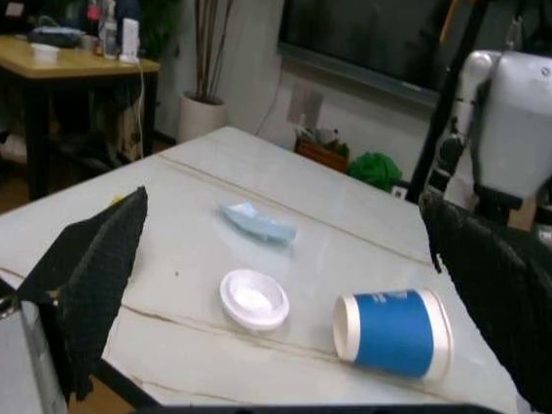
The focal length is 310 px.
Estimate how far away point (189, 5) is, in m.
2.766
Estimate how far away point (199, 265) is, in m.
0.467
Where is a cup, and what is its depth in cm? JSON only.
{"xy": [391, 332], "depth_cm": 36.4}
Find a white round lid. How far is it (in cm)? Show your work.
Position in the image: (255, 299)
Opposite edges: (221, 284), (285, 316)
Span in the image = √((285 - 221)² + (316 - 284)²) = 72 px
Real span ≈ 9.1 cm
Distance = focal length · real span / span in the image = 310 · 9.1 / 72 = 39.2 cm
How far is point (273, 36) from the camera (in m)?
2.551
